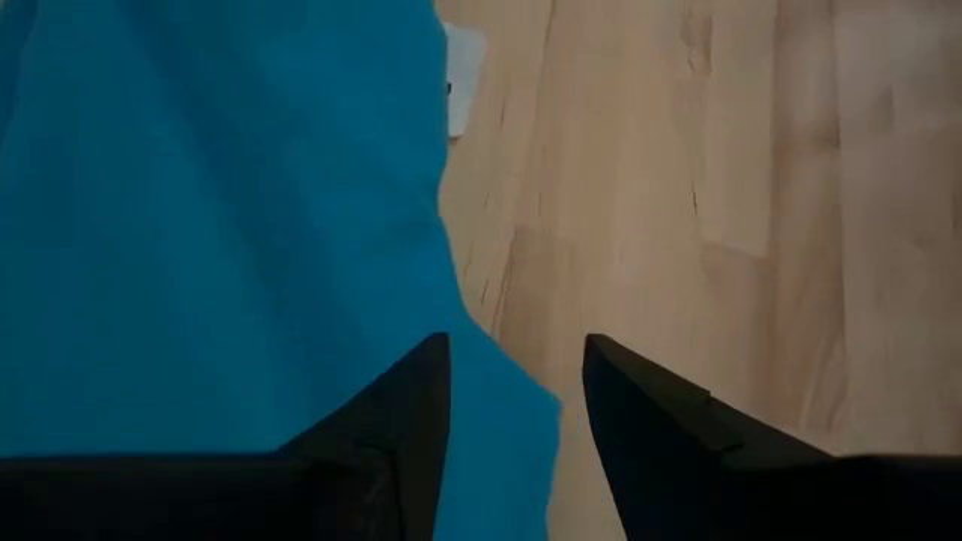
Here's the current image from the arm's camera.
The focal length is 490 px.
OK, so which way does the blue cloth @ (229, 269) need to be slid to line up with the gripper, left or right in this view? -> right
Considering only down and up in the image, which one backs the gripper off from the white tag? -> down
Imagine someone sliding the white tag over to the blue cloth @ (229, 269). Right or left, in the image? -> left
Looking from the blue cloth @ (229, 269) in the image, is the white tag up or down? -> up
